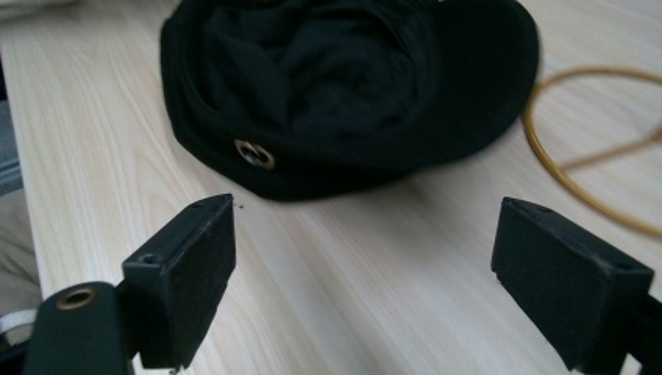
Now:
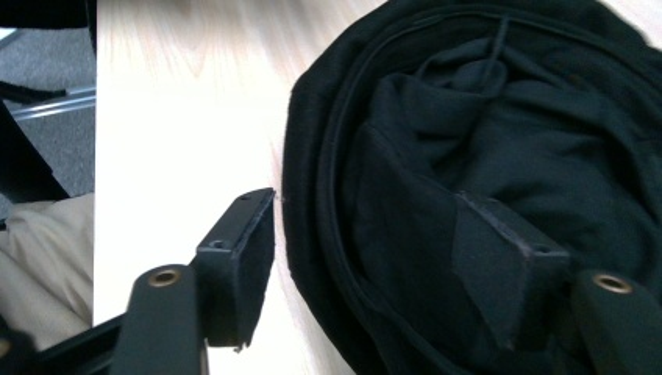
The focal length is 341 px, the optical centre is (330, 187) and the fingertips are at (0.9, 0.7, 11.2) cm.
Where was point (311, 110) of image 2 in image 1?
[173, 35]
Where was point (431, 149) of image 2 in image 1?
[271, 53]
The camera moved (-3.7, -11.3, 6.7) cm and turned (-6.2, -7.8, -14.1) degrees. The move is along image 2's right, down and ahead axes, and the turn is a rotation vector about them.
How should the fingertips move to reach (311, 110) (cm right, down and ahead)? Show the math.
Same point in image 1: (173, 35)
Lens distortion: small
With the camera's turn undone = (173, 35) rotated by (6.2, 7.8, 14.1) degrees = (264, -33)
Parallax in y = -33 − 110 = -143 px
Pixels from centre = -33 − 187 = -220 px
Depth = (focal length × move down − pixels from centre × move ahead) ÷ parallax = (341 × (-11.3) − (-220) × 6.7) ÷ (-143) = (-3853.3 − (-1474)) ÷ (-143) = -2379.3 ÷ (-143) = 16.6 cm
Right of the camera = (x − centre x) × depth ÷ focal length = (311 − 330) × 16.6 ÷ 341 = -0.9 cm
Down from the camera = (y − centre y) × depth ÷ focal length = (110 − 187) × 16.6 ÷ 341 = -3.7 cm
From the fingertips = (right, down, depth) − fingertips = (-0.9, -3.7, 16.6) − (0.9, 0.7, 11.2) = (-1.8, -4.4, 5.4) cm
Between the fingers? no
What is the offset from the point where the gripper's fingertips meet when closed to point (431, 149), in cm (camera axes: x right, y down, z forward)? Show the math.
Same point in image 1: (271, 53)
Lens distortion: small
With the camera's turn undone = (271, 53) rotated by (6.2, 7.8, 14.1) degrees = (356, 5)
Parallax in y = 5 − 149 = -144 px
Pixels from centre = 5 − 187 = -182 px
Depth = (focal length × move down − pixels from centre × move ahead) ÷ parallax = (341 × (-11.3) − (-182) × 6.7) ÷ (-144) = (-3853.3 − (-1219.4)) ÷ (-144) = -2633.9 ÷ (-144) = 18.3 cm
Right of the camera = (x − centre x) × depth ÷ focal length = (431 − 330) × 18.3 ÷ 341 = 5.4 cm
Down from the camera = (y − centre y) × depth ÷ focal length = (149 − 187) × 18.3 ÷ 341 = -2.0 cm
From the fingertips = (right, down, depth) − fingertips = (5.4, -2.0, 18.3) − (0.9, 0.7, 11.2) = (4.5, -2.7, 7.1) cm
Between the fingers? no
